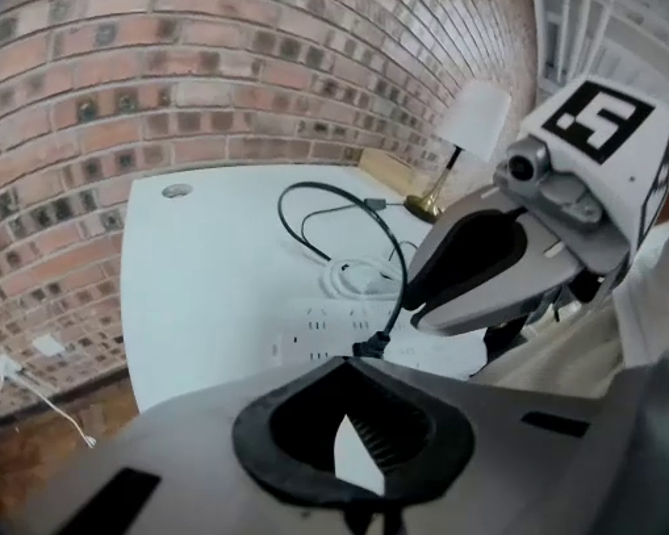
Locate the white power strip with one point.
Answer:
(310, 325)

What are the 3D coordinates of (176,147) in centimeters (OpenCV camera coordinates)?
(-33.0, -24.6, 31.3)

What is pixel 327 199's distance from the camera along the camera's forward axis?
0.422 metres

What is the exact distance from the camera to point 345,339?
17.6 centimetres

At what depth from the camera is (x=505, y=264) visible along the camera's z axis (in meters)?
0.091

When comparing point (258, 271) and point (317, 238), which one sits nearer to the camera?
point (258, 271)

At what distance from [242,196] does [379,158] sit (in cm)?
48.9

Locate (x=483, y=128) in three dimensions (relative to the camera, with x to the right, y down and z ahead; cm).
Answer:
(33.8, -31.9, 32.9)

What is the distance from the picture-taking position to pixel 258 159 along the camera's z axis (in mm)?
455

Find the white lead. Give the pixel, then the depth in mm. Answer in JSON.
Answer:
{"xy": [356, 278], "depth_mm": 224}

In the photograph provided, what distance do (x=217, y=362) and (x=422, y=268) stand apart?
0.184m

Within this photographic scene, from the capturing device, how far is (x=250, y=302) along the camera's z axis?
0.202 m

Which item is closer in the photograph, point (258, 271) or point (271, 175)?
point (258, 271)

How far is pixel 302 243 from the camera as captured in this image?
0.948ft

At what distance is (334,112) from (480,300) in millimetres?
603

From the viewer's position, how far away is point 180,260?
0.211 metres

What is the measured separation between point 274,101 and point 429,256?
49.1 cm

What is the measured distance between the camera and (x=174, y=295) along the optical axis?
180 millimetres
